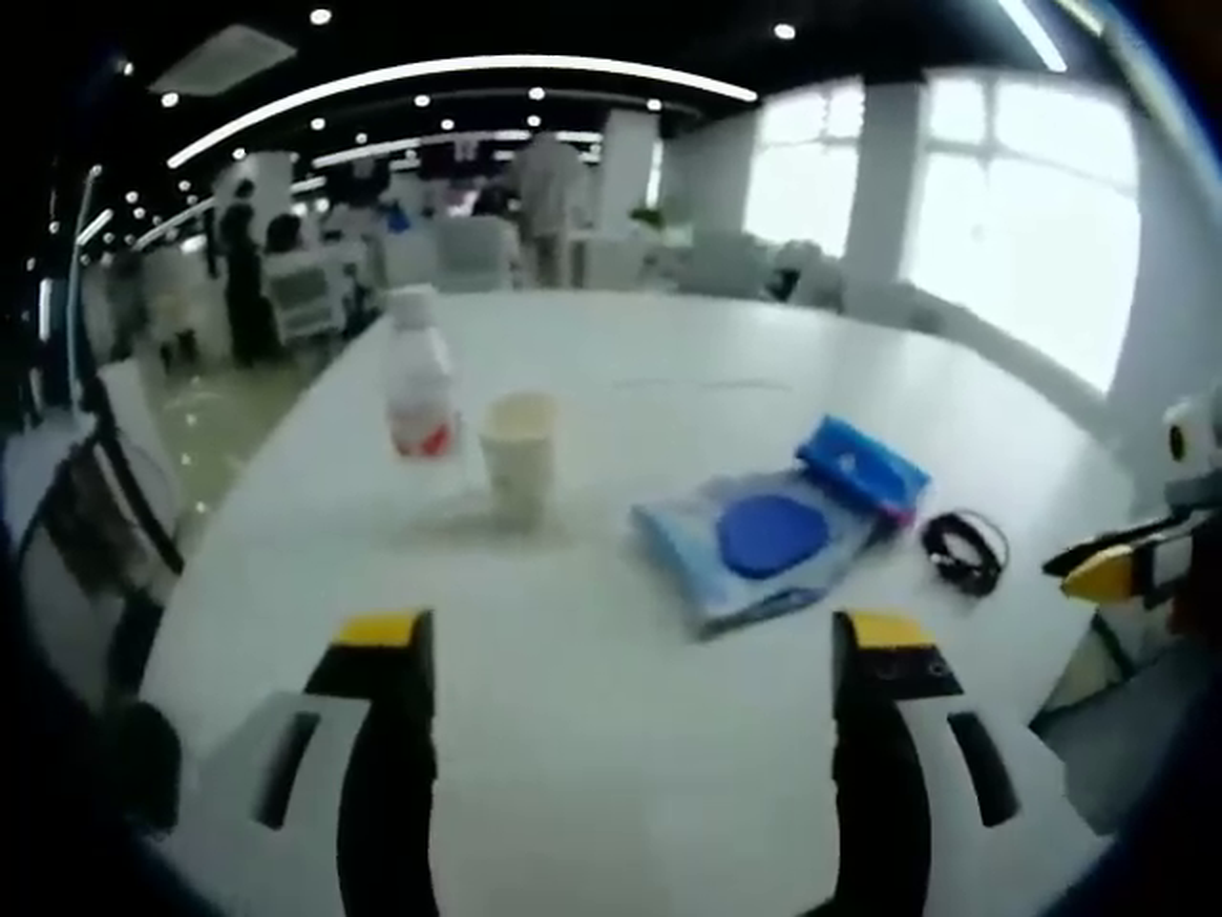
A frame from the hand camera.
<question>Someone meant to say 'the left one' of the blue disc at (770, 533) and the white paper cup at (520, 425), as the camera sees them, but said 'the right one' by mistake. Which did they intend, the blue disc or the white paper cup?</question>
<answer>the white paper cup</answer>
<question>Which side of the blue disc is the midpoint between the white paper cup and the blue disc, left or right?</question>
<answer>left</answer>
